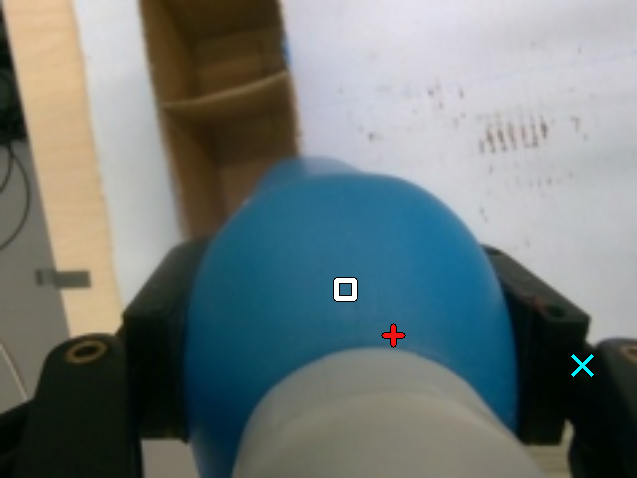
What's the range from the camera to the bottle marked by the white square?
About 6.7cm.

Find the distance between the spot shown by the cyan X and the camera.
Maybe 7.7cm.

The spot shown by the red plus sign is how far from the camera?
Roughly 6.5cm from the viewpoint.

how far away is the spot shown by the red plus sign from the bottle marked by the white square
Close to 1.0cm.

